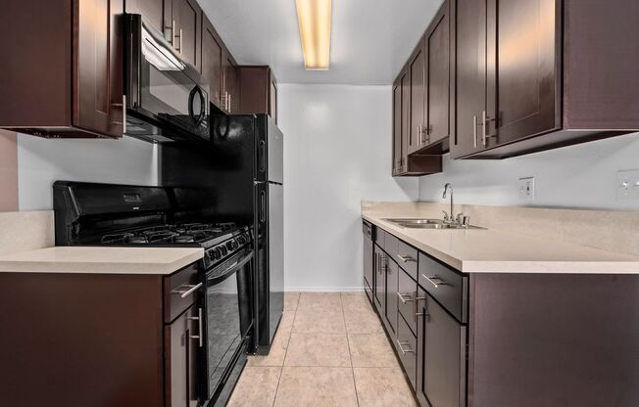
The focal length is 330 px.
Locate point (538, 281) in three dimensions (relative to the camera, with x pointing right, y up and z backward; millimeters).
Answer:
(717, -255, -1078)

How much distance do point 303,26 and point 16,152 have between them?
1808 millimetres

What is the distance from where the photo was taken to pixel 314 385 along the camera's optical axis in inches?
75.2

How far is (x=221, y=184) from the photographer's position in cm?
226

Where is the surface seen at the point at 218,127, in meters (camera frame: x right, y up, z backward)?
(-0.70, 0.53, -2.28)

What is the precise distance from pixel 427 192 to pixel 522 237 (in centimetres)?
175

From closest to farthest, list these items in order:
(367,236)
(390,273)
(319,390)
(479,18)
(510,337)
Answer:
(510,337)
(479,18)
(319,390)
(390,273)
(367,236)

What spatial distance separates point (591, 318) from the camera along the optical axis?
3.52ft

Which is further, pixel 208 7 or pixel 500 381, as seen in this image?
pixel 208 7

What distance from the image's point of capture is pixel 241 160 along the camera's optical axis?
88.5 inches

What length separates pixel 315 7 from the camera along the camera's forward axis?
6.78 ft

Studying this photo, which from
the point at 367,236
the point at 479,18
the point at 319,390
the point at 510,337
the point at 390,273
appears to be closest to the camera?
the point at 510,337

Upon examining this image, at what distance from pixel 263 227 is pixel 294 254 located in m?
1.43

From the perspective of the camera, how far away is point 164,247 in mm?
1396

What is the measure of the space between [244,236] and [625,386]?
1837mm

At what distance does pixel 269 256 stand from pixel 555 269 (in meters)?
1.71

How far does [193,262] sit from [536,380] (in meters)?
1.29

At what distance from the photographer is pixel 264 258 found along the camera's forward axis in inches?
90.6

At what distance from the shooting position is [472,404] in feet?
3.61

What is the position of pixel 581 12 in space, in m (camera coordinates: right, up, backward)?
(0.82, 0.60, -1.03)

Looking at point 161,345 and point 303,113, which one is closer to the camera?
point 161,345

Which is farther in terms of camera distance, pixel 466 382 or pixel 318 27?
pixel 318 27

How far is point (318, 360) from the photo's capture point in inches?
86.1
